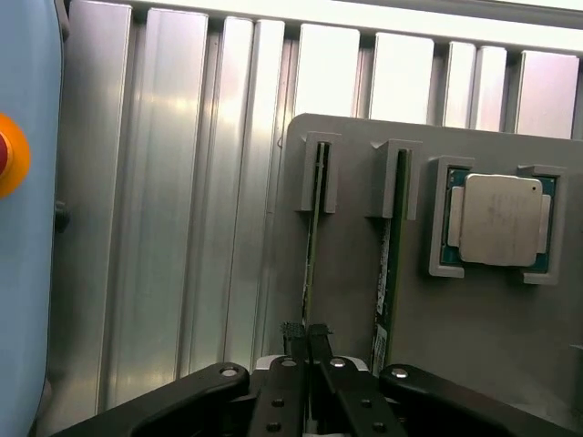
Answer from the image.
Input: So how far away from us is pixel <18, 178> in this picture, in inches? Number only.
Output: 5.7
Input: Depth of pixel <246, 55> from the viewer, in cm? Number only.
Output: 18.7
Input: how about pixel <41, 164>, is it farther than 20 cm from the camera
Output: no
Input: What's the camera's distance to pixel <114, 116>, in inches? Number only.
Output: 7.3
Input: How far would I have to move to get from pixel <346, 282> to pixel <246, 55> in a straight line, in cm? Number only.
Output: 12.9
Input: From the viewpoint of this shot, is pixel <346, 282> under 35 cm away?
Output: yes
